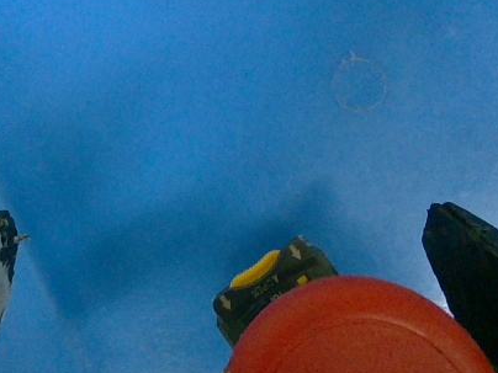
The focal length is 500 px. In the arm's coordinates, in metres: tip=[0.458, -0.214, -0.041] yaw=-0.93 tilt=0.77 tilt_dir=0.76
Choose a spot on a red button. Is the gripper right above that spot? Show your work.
Red button: at (361, 345)
Spot straight below the gripper: (232, 229)
Error right in the picture ≈ 0.018 m
Error up in the picture ≈ -0.016 m
Picture right, in the arm's axes = (cos(yaw), sin(yaw)) = (cos(-0.93), sin(-0.93)) = (0.598, -0.802)
Picture up, in the arm's axes = (-sin(yaw), cos(yaw)) = (0.802, 0.598)
Move = error right * picture right + error up * picture up = 0.018 * (0.598, -0.802) + (-0.016) * (0.802, 0.598) = (-0.002, -0.024) m
Target = tip + move = (0.458, -0.214) + (-0.002, -0.024) = (0.456, -0.238) m
Length of the move = sqrt((-0.002)^2 + (-0.024)^2) = 0.024 m
Lined up (within 0.02 m)? 0.024 >= 0.02, so no
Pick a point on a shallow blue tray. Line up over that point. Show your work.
Shallow blue tray: at (144, 53)
Spot straight below the gripper: (232, 229)
Error right in the picture ≈ -0.025 m
Error up in the picture ≈ 0.054 m
Picture right, in the arm's axes = (cos(yaw), sin(yaw)) = (cos(-0.93), sin(-0.93)) = (0.598, -0.802)
Picture up, in the arm's axes = (-sin(yaw), cos(yaw)) = (0.802, 0.598)
Move = error right * picture right + error up * picture up = -0.025 * (0.598, -0.802) + 0.054 * (0.802, 0.598) = (0.028, 0.052) m
Target = tip + move = (0.458, -0.214) + (0.028, 0.052) = (0.486, -0.162) m
Length of the move = sqrt(0.028^2 + 0.052^2) = 0.059 m
Lined up before the move (within 0.02 m)? 0.059 >= 0.02, so no
